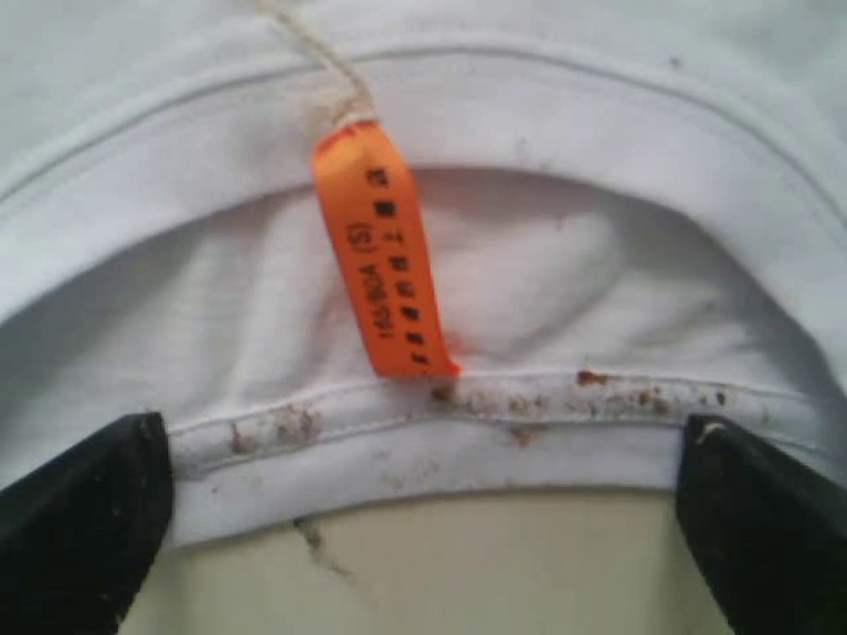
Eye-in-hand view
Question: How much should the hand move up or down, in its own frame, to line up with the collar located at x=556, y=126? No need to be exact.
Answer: up by 6 cm

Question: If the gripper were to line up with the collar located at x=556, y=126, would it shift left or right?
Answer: right

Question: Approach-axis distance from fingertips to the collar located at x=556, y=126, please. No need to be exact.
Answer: approx. 1 cm

